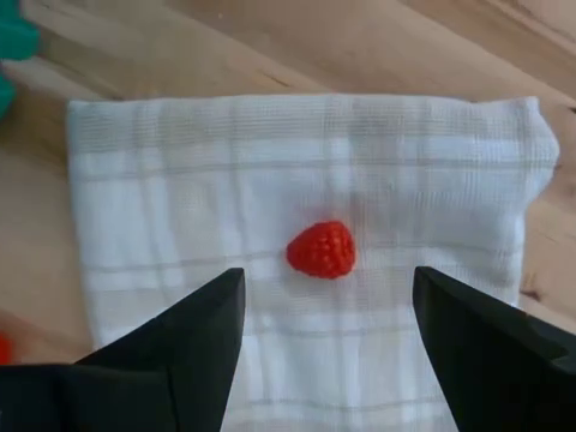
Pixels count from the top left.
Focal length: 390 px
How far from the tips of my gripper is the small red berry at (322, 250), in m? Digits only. 0.046
